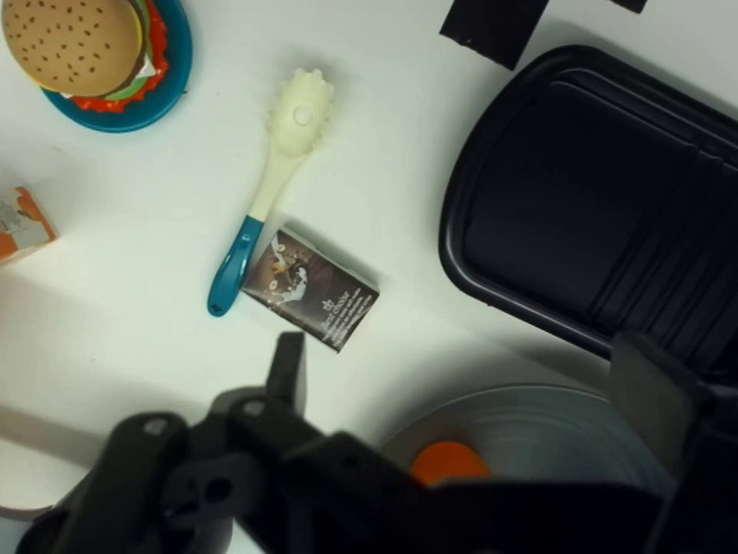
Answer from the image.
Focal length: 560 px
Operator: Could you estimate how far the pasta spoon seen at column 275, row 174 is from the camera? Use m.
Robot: 0.342 m
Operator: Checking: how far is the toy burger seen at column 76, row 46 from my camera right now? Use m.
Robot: 0.267 m
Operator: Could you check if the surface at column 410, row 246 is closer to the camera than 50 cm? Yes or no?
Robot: Yes
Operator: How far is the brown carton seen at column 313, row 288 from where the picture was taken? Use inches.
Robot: 13.7 in
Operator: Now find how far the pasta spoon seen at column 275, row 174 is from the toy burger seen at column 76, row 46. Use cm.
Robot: 12.3 cm
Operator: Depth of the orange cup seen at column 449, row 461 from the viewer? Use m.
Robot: 0.360 m
